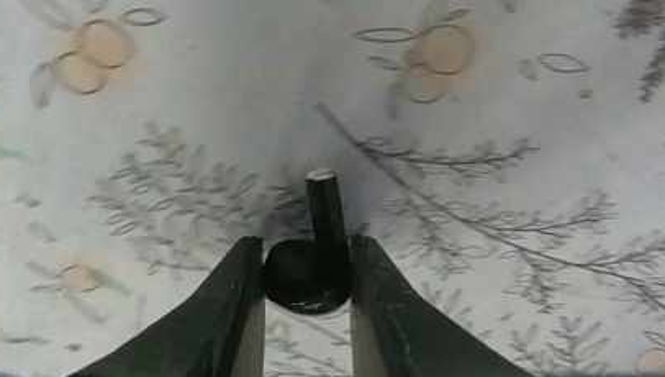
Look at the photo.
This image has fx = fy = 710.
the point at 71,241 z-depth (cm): 15
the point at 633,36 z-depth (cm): 13
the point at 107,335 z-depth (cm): 17
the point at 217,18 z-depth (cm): 12
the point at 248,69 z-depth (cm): 13
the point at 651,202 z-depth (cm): 15
